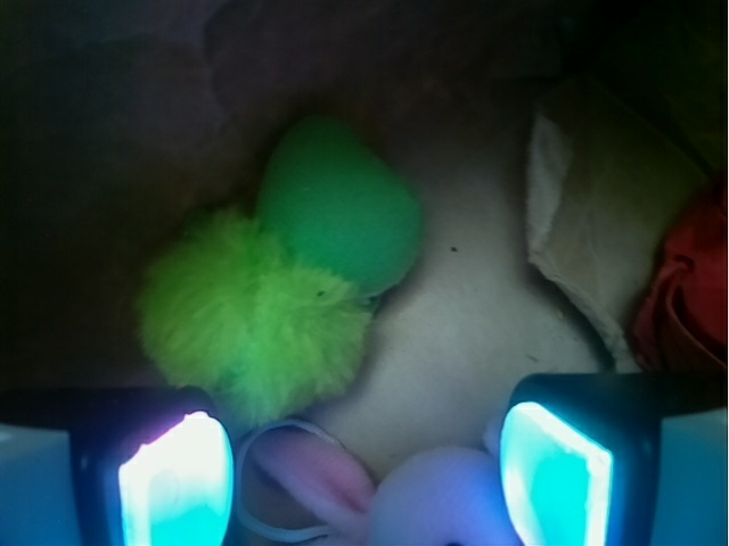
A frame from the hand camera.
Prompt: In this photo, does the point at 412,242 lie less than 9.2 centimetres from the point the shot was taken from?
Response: yes

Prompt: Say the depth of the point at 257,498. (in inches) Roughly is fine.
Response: 3 inches from the camera.

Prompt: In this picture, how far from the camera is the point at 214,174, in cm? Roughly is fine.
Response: I'd estimate 7 centimetres.

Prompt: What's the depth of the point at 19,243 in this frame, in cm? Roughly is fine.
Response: I'd say 6 centimetres.

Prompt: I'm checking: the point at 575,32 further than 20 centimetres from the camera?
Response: no

